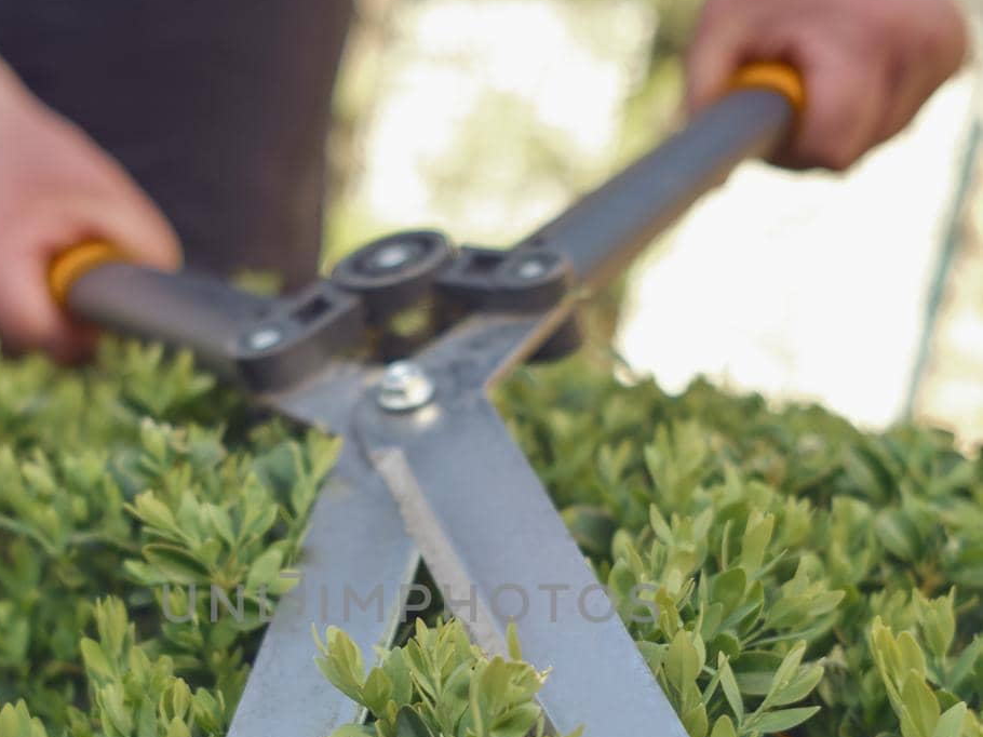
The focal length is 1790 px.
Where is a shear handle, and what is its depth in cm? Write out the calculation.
Location: (676, 174)
Endpoints: (565, 257), (800, 78)
Span in pixels = √((800 − 565)² + (257 − 78)²) = 295 px
Real span ≈ 10.5 cm
Distance = focal length × real span / span in pixels = 1790 × 10.5 / 295 = 63.7 cm
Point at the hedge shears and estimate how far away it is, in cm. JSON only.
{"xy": [475, 557], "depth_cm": 47.9}
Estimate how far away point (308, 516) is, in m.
0.51
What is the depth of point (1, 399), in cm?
62.9
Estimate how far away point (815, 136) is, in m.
0.70
